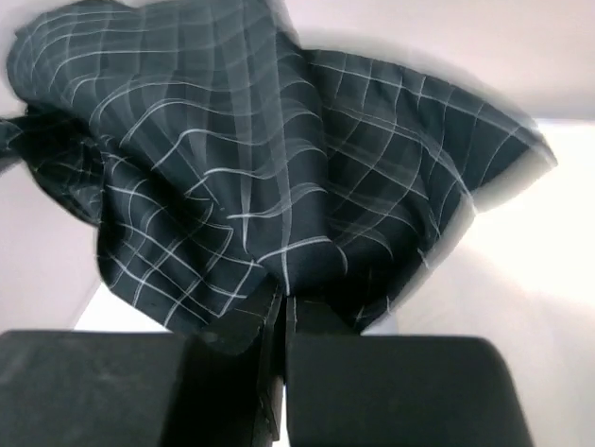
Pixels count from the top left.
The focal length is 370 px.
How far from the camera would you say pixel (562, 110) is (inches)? Roughly 18.5 in
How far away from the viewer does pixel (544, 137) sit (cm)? Roughly 46.8 cm
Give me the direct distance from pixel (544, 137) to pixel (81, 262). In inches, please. Roughly 33.1 in
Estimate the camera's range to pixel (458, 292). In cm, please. Roughly 44.0 cm
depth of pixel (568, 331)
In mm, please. Roughly 380 mm
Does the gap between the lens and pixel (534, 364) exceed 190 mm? Yes
